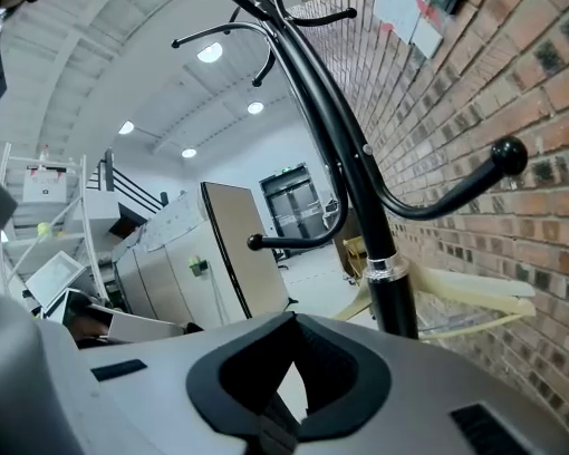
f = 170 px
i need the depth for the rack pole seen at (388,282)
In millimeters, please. 139 mm
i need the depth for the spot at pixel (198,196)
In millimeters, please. 1521 mm
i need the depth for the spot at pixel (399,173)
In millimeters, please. 703 mm
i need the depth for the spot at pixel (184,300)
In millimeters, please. 1750 mm
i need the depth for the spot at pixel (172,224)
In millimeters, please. 1682 mm
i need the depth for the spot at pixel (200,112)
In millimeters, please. 4408 mm
